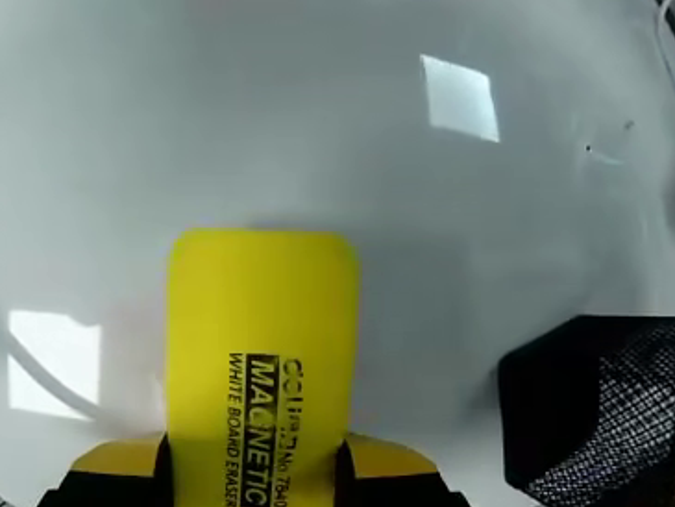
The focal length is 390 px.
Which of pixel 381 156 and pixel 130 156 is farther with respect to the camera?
pixel 381 156

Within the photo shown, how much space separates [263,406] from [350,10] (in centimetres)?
17.7

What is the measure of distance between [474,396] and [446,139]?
4.50 inches

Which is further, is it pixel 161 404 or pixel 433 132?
pixel 433 132

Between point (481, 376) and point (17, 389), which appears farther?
point (481, 376)

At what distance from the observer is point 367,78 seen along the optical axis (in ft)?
0.533

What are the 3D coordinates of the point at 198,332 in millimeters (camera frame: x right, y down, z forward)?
(-32, 18, 85)

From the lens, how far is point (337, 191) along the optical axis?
0.496ft

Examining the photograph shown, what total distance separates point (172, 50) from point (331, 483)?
6.69 inches

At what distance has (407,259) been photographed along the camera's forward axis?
0.156 metres

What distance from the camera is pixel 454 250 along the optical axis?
16.3cm

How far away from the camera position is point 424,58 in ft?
0.570

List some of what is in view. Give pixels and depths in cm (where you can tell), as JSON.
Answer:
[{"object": "whiteboard", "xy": [209, 60], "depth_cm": 14.4}, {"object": "eraser", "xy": [263, 393], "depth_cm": 8.6}, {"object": "mesh holder", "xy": [624, 409]}]

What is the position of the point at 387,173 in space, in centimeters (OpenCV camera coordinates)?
(2.1, -3.3, 15.8)

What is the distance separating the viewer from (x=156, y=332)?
0.126 meters

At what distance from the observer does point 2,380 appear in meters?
0.104

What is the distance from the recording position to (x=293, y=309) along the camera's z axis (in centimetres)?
9.0

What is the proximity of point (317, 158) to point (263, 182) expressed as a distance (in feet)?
0.078
